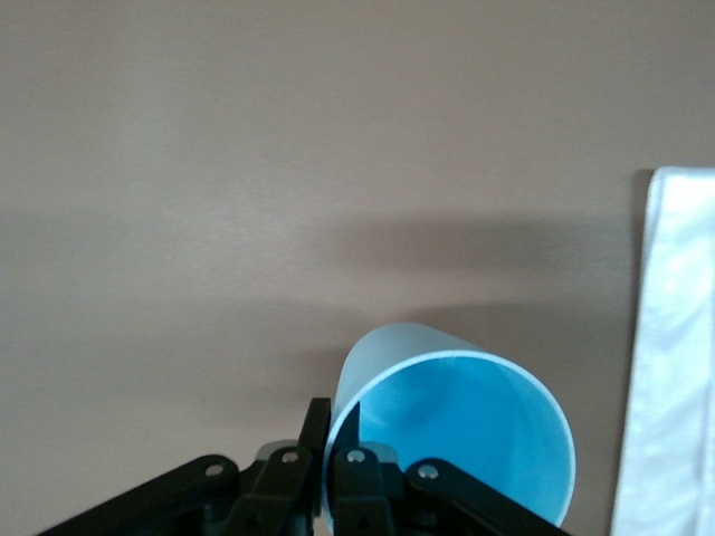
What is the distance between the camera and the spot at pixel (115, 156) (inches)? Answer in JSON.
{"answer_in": 9.9}
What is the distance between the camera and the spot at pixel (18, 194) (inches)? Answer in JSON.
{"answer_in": 10.0}
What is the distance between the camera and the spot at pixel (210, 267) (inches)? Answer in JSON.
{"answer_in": 9.9}
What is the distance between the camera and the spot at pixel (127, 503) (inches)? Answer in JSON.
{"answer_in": 3.8}
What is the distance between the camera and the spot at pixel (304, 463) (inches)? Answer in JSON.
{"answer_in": 4.5}
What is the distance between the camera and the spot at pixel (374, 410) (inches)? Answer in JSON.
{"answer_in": 9.2}
